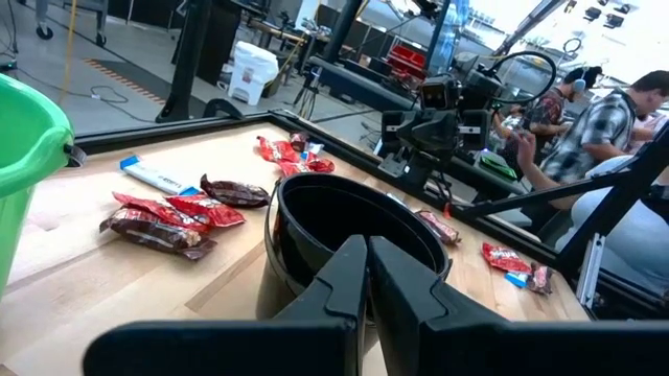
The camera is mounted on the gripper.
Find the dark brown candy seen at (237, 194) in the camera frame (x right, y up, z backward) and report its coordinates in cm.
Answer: (-12.5, -0.4, -42.4)
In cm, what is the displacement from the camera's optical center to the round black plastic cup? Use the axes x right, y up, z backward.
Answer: (-0.5, -1.8, -33.9)
